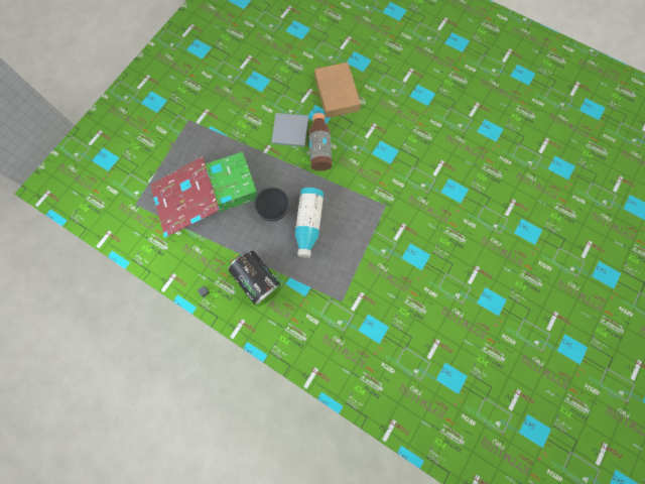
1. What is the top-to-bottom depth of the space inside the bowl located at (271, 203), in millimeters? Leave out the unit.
40
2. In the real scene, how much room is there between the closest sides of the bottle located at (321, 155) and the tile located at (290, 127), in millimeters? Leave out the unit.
13
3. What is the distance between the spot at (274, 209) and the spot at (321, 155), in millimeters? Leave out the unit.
174
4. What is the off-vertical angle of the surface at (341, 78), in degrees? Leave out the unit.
90
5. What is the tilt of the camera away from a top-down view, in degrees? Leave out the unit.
15
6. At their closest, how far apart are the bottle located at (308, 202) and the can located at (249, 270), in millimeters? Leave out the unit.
72
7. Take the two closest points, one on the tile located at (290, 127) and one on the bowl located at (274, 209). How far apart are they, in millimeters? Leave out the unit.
140
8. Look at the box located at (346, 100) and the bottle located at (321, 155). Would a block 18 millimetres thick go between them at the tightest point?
Nope
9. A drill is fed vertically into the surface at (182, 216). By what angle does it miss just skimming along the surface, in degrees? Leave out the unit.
72
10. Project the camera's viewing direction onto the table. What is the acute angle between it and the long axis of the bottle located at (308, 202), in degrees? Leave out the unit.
8
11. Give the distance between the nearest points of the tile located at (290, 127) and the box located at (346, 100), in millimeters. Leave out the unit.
44
